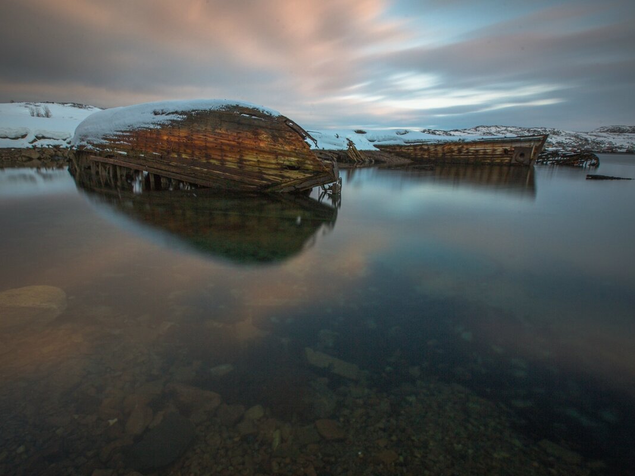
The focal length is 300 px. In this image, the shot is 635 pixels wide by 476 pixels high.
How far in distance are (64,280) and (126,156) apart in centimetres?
1086

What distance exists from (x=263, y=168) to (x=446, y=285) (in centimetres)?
918

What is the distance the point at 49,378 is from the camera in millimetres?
2699

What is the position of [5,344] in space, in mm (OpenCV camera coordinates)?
(-3278, 1120, 3079)

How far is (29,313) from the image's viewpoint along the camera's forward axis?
3651 millimetres

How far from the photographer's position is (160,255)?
5.83m

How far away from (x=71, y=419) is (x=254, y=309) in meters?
2.10

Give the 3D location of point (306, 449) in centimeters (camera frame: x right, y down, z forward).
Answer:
(-9, 156, 223)

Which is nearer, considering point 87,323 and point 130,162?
point 87,323

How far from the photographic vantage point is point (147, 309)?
3.92 m

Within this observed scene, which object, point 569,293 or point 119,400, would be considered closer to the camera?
point 119,400

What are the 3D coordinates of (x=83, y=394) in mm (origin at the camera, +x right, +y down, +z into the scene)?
(-2036, 1358, 2572)

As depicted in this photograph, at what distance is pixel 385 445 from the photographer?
2274 millimetres

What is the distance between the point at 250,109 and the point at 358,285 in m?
10.4

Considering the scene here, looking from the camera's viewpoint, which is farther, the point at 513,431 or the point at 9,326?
the point at 9,326

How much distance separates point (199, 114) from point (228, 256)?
30.0 feet

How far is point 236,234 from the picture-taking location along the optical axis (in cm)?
736

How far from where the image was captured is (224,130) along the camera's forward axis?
39.8 feet

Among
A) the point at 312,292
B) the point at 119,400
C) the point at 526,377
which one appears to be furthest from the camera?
the point at 312,292

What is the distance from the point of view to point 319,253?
638 cm

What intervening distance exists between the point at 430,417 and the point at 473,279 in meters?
3.29

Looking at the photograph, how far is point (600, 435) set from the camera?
2.43m

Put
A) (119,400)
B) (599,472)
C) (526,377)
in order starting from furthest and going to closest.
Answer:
(526,377)
(119,400)
(599,472)
